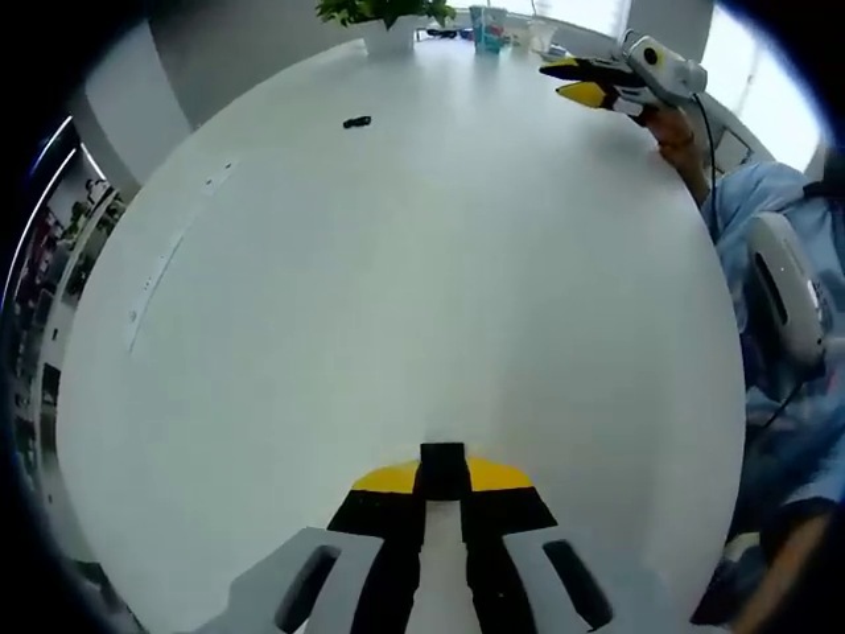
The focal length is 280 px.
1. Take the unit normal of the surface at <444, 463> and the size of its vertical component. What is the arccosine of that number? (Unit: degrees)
around 41°
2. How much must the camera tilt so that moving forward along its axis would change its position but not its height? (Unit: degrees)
around 64°
